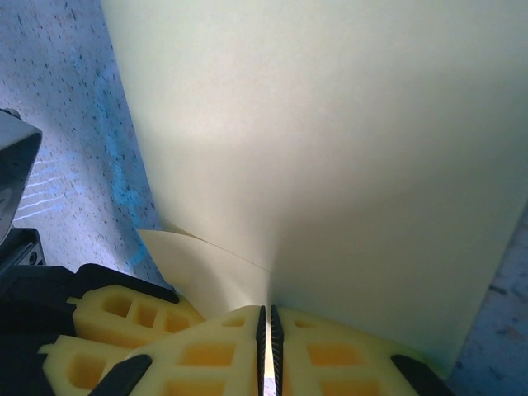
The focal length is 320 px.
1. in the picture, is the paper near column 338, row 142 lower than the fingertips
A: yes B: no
B
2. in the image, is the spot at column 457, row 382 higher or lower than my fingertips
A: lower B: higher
A
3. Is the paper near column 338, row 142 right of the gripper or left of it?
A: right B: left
A
